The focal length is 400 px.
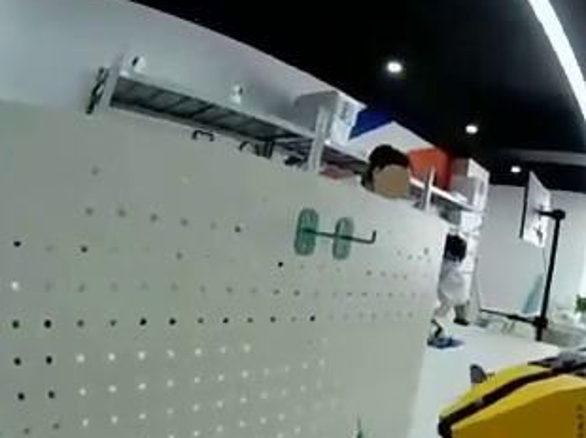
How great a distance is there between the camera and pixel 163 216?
296 mm

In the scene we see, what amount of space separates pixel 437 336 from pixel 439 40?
2651mm

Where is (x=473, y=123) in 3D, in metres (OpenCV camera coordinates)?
(2.183, -1.290, 4.603)

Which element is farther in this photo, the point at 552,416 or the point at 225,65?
the point at 225,65

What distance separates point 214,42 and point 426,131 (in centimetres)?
290.2

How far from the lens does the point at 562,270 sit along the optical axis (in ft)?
14.415

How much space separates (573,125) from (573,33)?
1883 millimetres

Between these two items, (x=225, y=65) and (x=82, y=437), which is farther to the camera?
(x=225, y=65)

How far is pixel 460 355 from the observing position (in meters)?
1.214

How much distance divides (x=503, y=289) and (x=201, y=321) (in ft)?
16.815

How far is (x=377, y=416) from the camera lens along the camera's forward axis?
0.487m

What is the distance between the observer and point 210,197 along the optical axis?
1.053 feet

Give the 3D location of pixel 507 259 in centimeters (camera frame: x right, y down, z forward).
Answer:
(277.2, 45.9, 465.7)

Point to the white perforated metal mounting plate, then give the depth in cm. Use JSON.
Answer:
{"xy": [112, 331], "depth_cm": 27.0}

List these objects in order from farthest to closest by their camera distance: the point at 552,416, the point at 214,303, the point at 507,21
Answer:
the point at 507,21
the point at 214,303
the point at 552,416

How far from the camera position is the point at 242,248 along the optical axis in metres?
0.344

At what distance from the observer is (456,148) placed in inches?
197.53

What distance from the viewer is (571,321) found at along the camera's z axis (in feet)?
9.086
